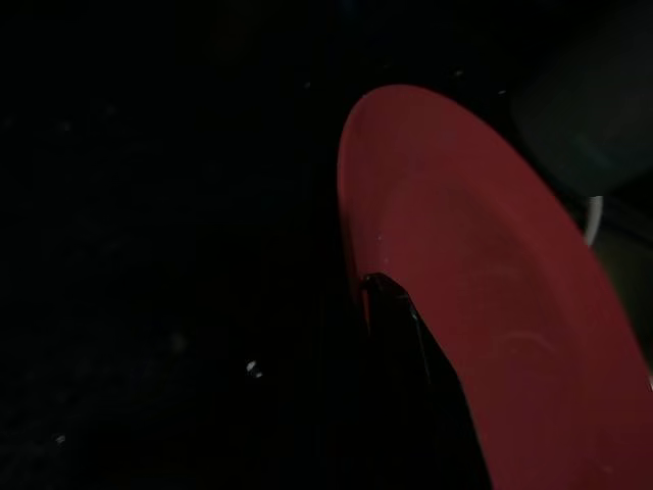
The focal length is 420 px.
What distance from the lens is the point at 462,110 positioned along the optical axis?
8.01 inches

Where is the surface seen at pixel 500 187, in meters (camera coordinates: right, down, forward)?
(0.093, -0.029, 0.222)

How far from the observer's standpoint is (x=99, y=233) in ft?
0.433

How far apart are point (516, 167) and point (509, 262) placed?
5.5cm

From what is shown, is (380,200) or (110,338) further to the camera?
(380,200)

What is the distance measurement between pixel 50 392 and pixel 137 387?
0.020 metres

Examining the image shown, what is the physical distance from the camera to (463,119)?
204 mm

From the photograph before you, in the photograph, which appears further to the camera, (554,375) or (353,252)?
(554,375)

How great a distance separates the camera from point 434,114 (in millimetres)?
190

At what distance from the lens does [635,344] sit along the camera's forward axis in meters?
0.207

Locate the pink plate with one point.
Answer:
(490, 297)

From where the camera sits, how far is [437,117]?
0.193 meters

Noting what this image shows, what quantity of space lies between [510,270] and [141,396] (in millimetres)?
171

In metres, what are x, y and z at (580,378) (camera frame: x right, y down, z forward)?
(0.121, 0.066, 0.198)

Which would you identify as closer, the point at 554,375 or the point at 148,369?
the point at 148,369

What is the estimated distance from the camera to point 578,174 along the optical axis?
12.74 inches

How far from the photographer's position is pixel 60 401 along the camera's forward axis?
10.5 cm

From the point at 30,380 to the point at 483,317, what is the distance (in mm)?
157
